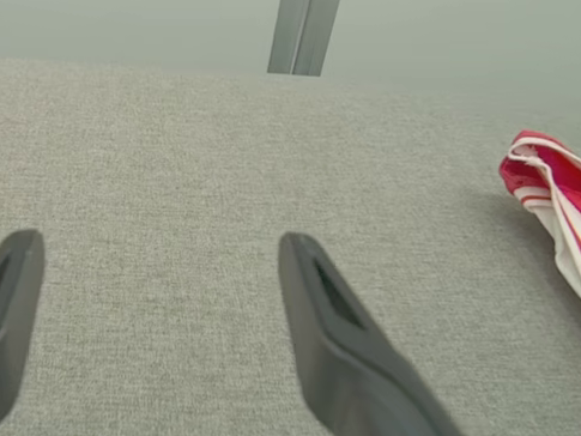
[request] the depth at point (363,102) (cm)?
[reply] about 47.0 cm
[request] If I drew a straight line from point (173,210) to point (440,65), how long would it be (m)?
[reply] about 0.663 m
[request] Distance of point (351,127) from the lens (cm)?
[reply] about 41.9 cm
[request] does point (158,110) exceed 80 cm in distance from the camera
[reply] nope
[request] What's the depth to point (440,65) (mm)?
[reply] about 872 mm
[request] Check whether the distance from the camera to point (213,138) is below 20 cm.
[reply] nope
